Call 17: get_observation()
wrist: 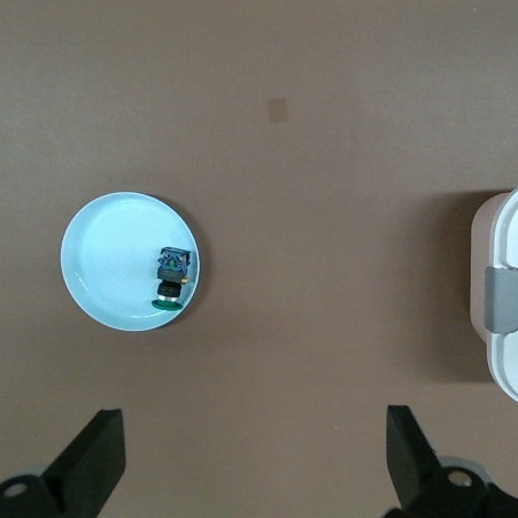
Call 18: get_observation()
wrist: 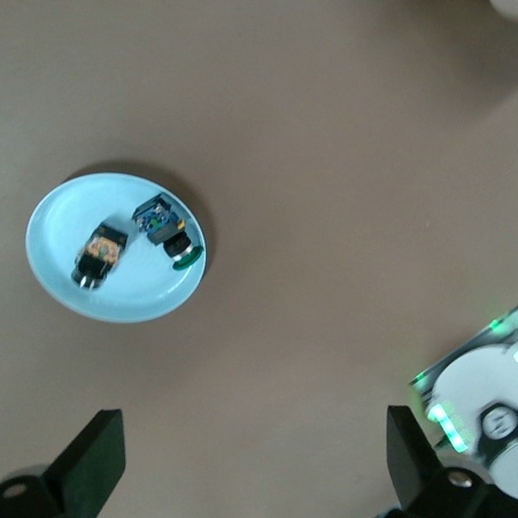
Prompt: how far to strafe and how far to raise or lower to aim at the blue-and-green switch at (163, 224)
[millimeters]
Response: 117 millimetres left; 60 millimetres up

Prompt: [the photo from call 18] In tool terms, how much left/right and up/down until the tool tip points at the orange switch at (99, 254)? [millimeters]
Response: 188 millimetres left; 28 millimetres up

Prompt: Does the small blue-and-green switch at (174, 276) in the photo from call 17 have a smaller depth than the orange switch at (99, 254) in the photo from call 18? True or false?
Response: false

